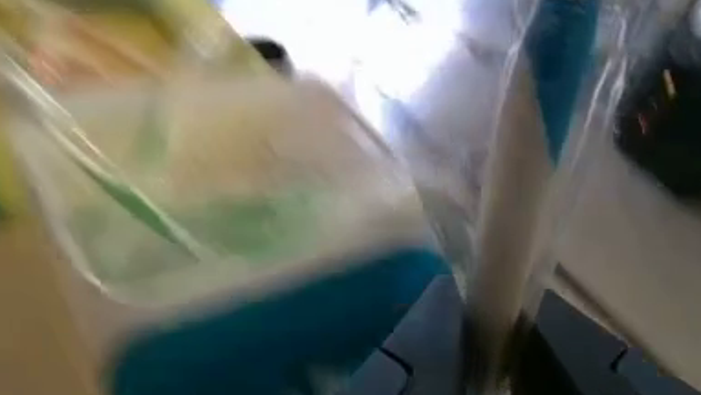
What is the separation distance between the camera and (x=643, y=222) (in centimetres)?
228.8

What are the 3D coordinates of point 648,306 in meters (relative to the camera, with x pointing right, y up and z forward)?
(1.007, -0.370, 1.883)

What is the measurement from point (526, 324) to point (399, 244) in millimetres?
258

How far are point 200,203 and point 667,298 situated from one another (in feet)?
6.643

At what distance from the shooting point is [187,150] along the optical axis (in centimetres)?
37.5

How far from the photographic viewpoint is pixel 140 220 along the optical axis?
323mm

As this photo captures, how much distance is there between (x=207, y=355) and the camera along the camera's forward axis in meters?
0.295

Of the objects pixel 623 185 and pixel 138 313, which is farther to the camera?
pixel 623 185

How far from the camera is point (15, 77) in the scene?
0.306 metres

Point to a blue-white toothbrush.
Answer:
(528, 165)

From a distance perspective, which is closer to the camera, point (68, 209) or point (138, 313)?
point (138, 313)

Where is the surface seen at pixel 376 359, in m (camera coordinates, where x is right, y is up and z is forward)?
(0.003, -0.020, 0.072)

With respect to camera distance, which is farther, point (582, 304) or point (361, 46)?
point (361, 46)

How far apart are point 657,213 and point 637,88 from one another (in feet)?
2.067

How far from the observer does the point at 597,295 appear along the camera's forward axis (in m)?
1.854

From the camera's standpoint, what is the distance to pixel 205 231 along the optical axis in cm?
33.4

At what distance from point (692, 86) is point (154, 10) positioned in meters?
2.493

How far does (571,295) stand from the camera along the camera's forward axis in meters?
1.822
